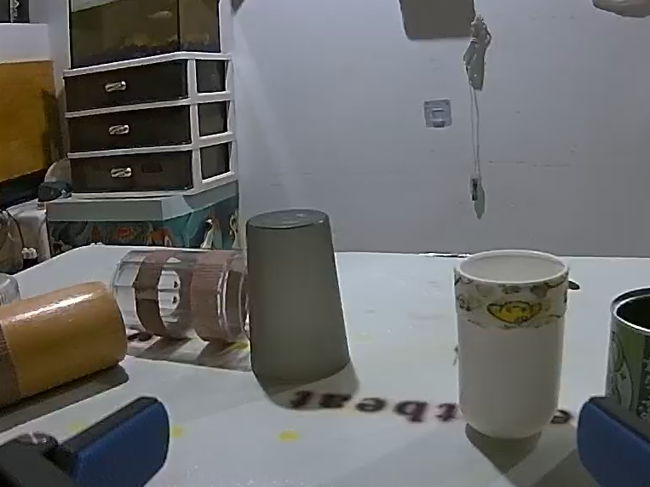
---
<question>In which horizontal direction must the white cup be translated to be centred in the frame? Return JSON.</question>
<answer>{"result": "left"}</answer>
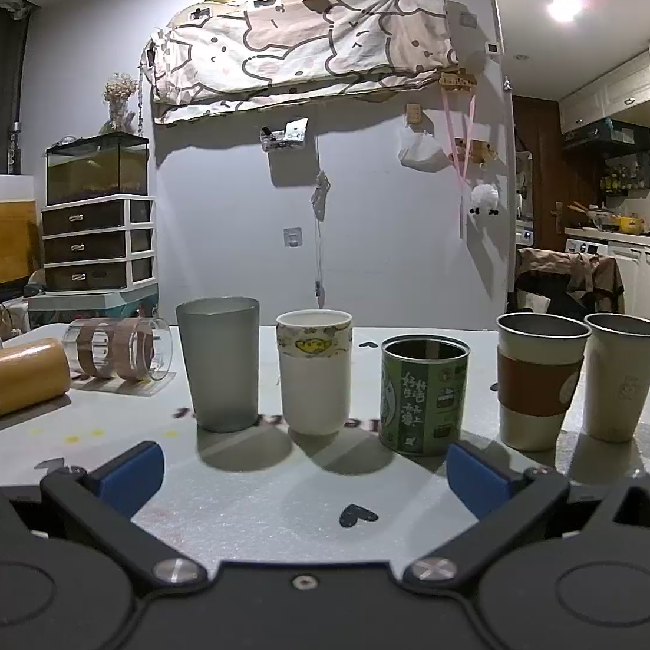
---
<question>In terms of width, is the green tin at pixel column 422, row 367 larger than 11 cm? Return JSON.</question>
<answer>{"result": false}</answer>
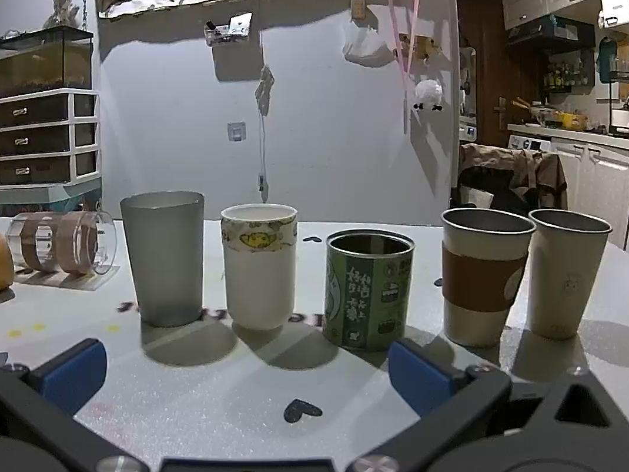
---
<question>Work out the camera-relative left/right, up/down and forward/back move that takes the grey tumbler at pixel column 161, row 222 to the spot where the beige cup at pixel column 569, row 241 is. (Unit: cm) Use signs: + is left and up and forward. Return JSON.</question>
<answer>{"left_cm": -32.7, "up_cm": -1.5, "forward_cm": -7.3}</answer>
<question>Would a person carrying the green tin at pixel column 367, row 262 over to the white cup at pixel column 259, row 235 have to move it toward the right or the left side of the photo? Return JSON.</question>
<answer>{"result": "left"}</answer>
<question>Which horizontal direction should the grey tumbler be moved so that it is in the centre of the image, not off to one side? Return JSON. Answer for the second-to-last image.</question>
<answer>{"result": "right"}</answer>
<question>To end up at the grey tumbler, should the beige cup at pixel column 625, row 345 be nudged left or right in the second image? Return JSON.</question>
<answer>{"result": "left"}</answer>
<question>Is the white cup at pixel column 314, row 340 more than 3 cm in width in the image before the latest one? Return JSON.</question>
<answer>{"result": true}</answer>
